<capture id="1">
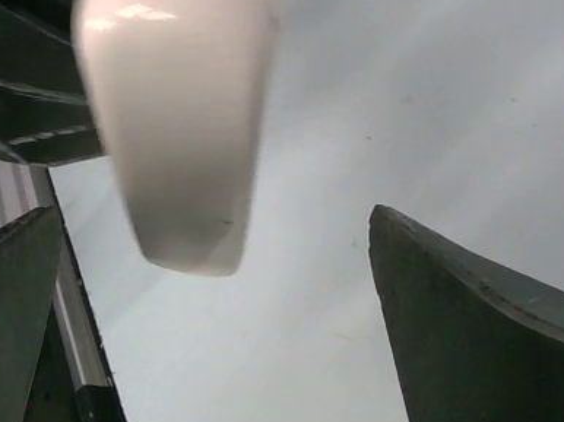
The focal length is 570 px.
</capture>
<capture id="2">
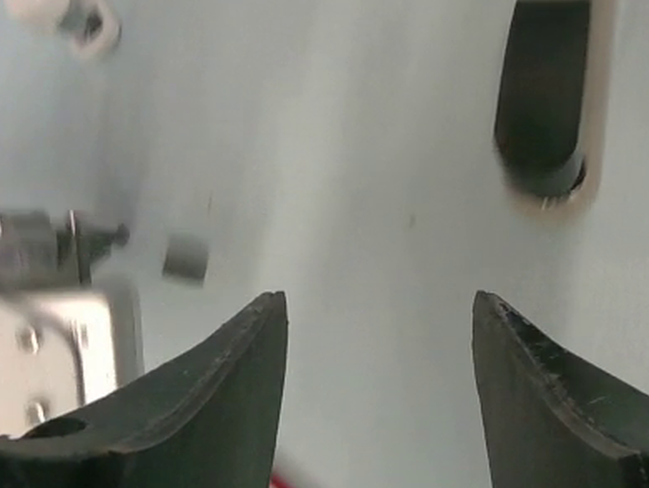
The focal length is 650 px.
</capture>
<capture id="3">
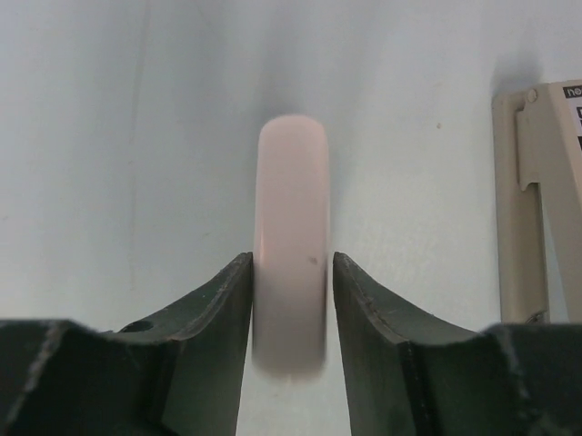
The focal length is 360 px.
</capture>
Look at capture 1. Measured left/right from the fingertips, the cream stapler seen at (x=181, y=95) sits 0.4 centimetres to the left.
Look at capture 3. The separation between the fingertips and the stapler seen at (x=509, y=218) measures 12.2 centimetres.
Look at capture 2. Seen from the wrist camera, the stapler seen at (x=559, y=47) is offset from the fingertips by 6.0 centimetres to the right.
